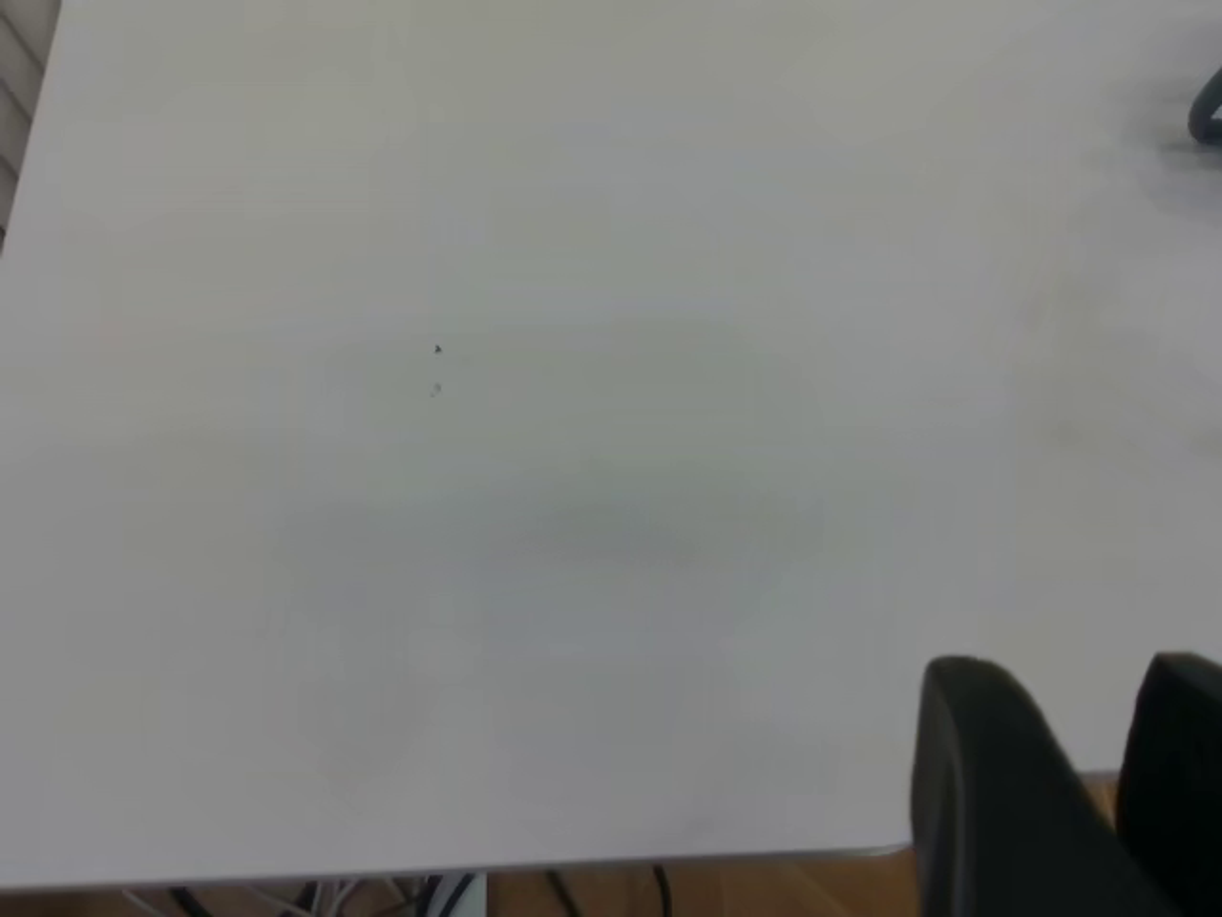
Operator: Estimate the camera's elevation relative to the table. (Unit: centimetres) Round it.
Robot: 46 cm.
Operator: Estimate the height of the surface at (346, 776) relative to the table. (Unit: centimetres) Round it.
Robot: 0 cm.
